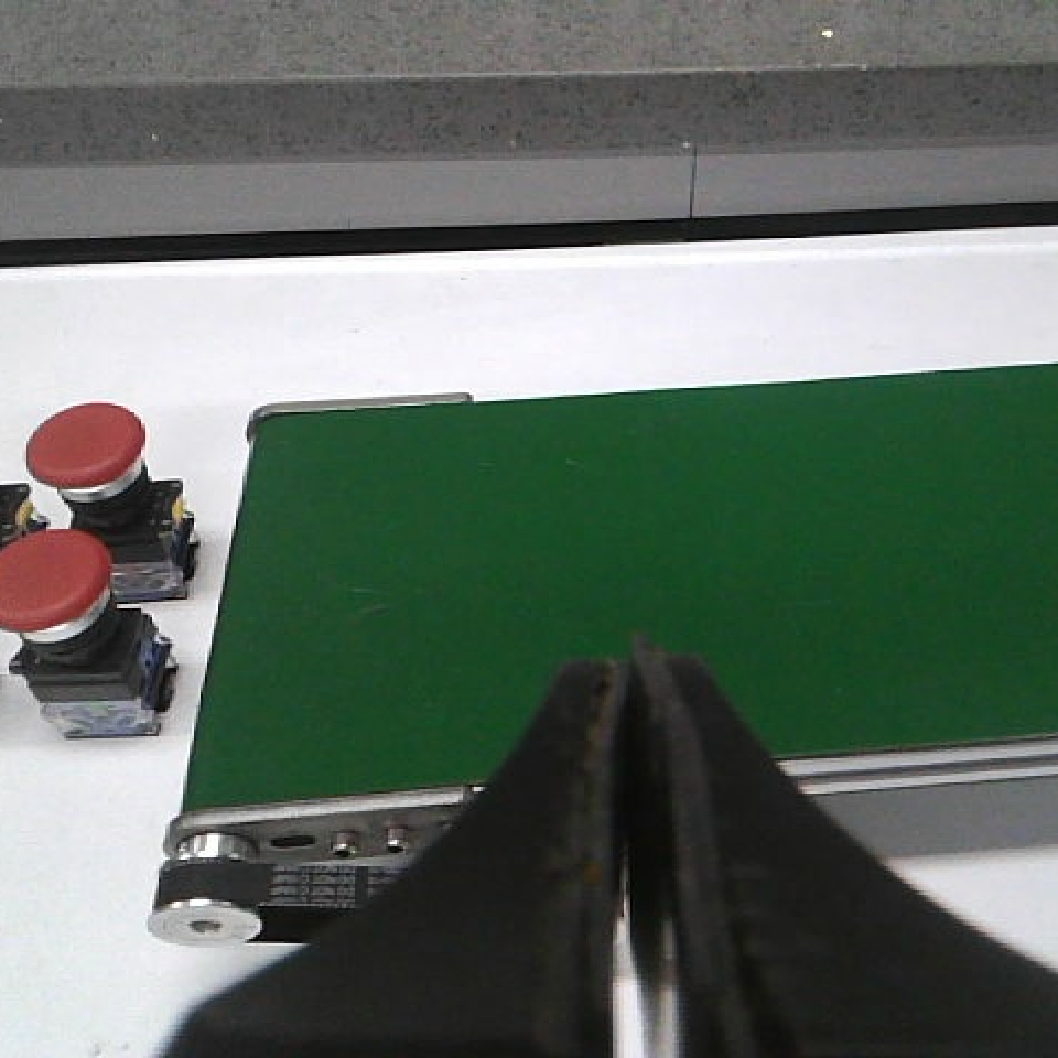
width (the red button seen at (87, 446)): 4 centimeters.
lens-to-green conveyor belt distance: 34 centimeters.
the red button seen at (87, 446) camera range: 37 centimeters.
